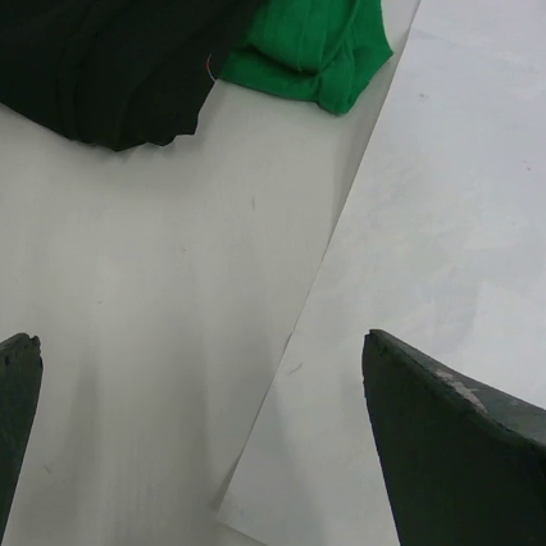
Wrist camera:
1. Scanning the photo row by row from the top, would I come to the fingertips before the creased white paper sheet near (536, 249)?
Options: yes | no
no
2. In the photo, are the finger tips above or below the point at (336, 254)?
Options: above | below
below
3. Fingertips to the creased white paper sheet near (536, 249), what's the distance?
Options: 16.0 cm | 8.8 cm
16.0 cm
